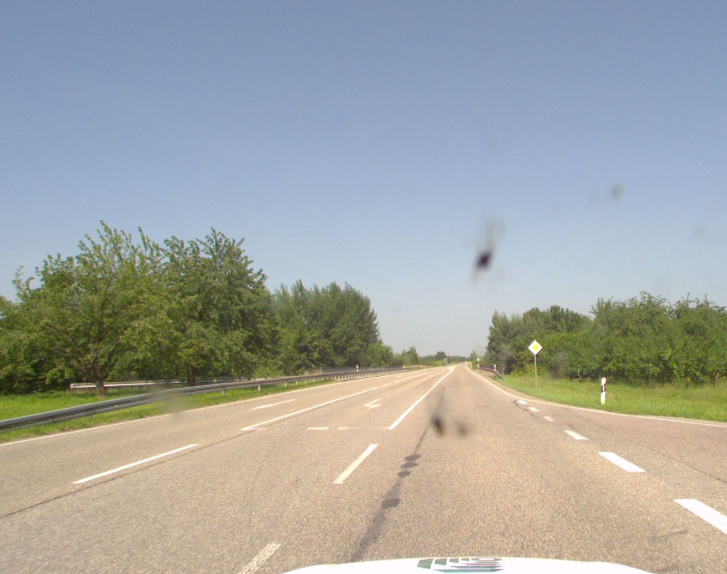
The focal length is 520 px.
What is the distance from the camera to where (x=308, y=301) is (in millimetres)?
78773

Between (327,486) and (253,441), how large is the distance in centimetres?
449

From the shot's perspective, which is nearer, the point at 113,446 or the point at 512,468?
the point at 512,468

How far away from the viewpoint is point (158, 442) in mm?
10594

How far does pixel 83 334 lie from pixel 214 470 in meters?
24.8

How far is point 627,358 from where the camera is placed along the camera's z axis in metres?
30.2

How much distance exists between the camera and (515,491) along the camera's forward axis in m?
5.57

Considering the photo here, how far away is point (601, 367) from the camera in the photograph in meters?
34.4

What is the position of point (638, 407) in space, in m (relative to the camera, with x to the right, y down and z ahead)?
(8.32, 3.53, 14.25)

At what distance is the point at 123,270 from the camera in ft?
101

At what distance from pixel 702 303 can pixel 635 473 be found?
221 ft

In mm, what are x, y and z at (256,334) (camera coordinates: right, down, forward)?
(-6614, 3155, 35106)

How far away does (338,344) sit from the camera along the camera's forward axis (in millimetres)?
73800

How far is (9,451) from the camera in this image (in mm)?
10309

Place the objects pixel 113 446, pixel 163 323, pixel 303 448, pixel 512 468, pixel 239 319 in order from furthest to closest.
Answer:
pixel 239 319 → pixel 163 323 → pixel 113 446 → pixel 303 448 → pixel 512 468

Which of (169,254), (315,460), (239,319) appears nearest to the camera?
(315,460)

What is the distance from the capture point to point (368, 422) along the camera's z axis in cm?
1300

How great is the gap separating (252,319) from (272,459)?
27267mm

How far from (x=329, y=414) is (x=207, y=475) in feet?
27.2

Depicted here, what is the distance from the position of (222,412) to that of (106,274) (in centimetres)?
1479

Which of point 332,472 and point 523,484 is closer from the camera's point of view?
point 523,484

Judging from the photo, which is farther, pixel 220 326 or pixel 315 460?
pixel 220 326

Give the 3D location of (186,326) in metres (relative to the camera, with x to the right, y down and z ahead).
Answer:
(-9.63, 2.39, 31.45)
